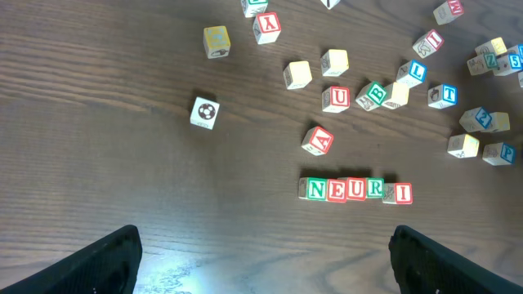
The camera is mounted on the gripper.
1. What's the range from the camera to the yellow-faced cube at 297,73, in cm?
In camera coordinates, the yellow-faced cube at 297,73 has a depth of 37.5 cm.
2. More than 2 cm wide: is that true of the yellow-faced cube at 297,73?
yes
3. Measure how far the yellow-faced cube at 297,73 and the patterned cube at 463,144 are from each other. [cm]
The 3D distance between the yellow-faced cube at 297,73 and the patterned cube at 463,144 comes to 30.6 cm.
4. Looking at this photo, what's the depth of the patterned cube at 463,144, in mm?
Measured from the camera, the patterned cube at 463,144 is 434 mm away.
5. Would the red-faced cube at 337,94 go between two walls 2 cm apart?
no
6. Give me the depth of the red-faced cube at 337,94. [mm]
In camera coordinates, the red-faced cube at 337,94 has a depth of 387 mm.
